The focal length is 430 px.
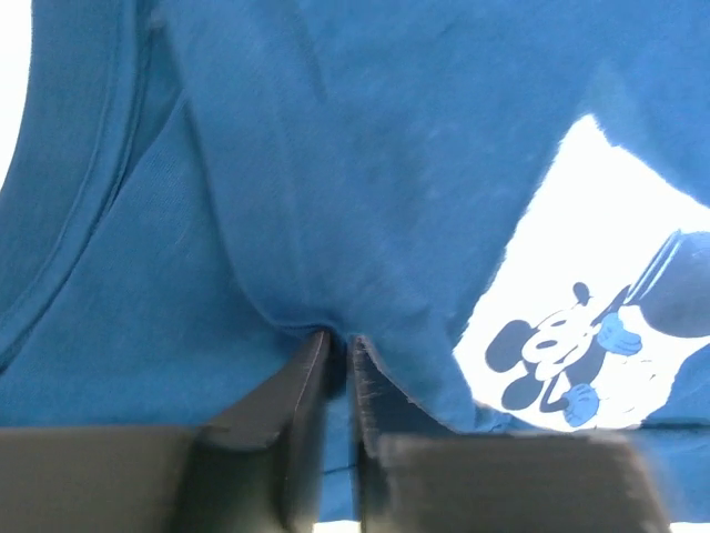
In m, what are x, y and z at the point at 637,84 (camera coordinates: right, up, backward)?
(0.112, 0.075, -0.174)

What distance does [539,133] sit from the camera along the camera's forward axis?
0.169 meters

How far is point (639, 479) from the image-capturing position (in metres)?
0.031

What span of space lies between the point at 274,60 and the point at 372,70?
3.2 cm

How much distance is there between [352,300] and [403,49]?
8.8 cm

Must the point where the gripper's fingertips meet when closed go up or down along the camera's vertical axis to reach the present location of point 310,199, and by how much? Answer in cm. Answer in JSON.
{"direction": "up", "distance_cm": 4.8}

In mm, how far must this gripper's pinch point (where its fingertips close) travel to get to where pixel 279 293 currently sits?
28

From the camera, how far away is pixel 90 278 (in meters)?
0.133

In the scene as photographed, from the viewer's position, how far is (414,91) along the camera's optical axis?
146 millimetres

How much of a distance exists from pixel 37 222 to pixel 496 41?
0.514ft

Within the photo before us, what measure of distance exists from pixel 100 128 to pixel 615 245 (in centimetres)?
21.4

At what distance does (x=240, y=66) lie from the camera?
0.124 meters

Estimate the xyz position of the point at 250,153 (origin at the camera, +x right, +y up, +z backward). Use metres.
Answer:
(-0.035, 0.036, -0.134)

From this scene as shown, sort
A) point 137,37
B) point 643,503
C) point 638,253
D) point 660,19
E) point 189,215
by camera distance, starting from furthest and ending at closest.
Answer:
point 638,253 → point 660,19 → point 189,215 → point 137,37 → point 643,503

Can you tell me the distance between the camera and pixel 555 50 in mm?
157

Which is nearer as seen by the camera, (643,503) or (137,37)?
(643,503)

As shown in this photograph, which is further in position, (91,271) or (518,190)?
(518,190)

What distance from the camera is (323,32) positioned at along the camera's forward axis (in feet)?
0.428

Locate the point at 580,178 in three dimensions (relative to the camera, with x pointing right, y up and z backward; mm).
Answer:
(93, 39, -183)

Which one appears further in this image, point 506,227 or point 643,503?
point 506,227

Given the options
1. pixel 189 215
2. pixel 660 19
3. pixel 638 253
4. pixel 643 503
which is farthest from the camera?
pixel 638 253

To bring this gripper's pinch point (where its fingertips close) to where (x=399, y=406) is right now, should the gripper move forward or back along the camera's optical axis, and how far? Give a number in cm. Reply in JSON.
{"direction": "back", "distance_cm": 6.4}

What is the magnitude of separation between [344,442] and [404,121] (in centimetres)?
13.4

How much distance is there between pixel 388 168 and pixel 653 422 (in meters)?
0.256

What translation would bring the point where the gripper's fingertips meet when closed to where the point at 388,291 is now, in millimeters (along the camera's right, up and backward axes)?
(18, 16, -20)

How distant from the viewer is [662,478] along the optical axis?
0.313 meters

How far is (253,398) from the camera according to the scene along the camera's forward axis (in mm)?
89
